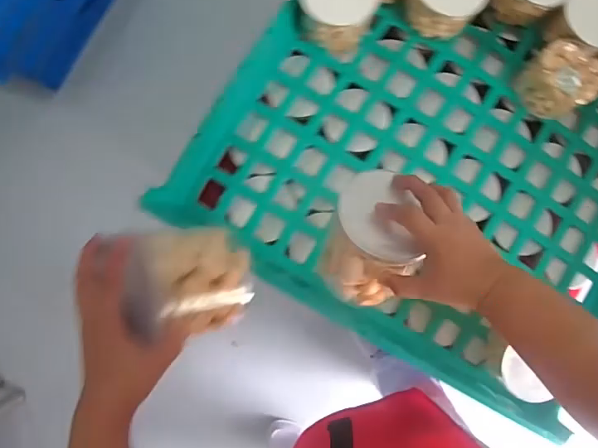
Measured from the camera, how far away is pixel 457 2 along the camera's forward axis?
2.034 feet

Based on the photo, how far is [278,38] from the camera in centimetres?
70.6

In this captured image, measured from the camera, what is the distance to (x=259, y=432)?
1.15 m

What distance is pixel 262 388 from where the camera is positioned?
1.14 metres

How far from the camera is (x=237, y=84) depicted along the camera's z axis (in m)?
0.70

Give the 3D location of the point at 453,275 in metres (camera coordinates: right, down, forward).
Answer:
(0.134, 0.044, 0.428)

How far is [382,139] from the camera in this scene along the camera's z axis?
738 millimetres

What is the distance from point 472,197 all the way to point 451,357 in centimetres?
24.4

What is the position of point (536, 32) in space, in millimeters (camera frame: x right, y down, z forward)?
(359, -317, 705)

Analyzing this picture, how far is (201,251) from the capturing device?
425 millimetres

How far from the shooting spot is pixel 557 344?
374 mm

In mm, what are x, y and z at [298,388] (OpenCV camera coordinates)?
(-6, 365, 1099)

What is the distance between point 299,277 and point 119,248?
37.0cm

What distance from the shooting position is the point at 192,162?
68.4 centimetres
